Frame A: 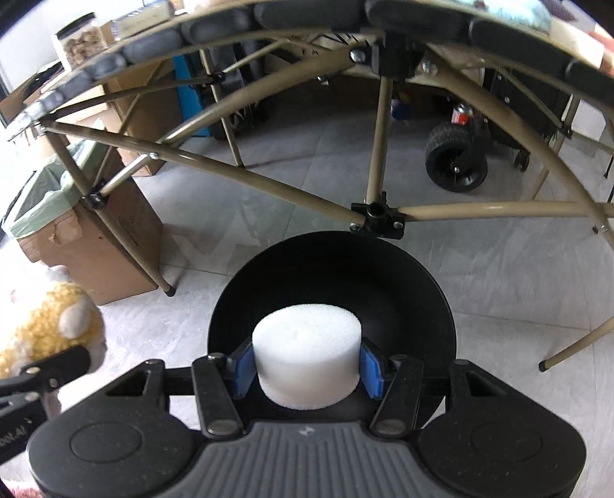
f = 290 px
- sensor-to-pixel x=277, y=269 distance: 29.9 cm.
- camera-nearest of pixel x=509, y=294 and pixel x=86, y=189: Pixel x=86, y=189.
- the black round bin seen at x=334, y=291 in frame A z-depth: 33.7 cm.
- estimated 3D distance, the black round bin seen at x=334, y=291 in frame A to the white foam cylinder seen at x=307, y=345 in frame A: 22.1 cm.
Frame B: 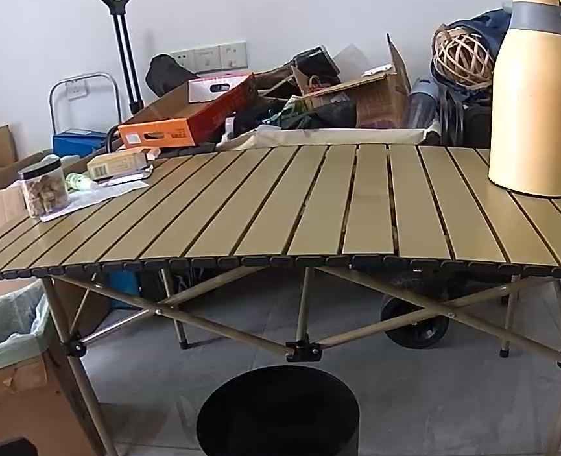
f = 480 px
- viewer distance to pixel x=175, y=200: 77.1 cm.
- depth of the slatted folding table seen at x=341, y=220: 60.1 cm.
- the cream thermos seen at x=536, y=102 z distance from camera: 60.6 cm.
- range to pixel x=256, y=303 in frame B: 141.6 cm.
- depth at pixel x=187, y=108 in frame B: 140.5 cm.
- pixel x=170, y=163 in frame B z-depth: 104.1 cm.
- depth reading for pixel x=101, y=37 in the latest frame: 156.1 cm.
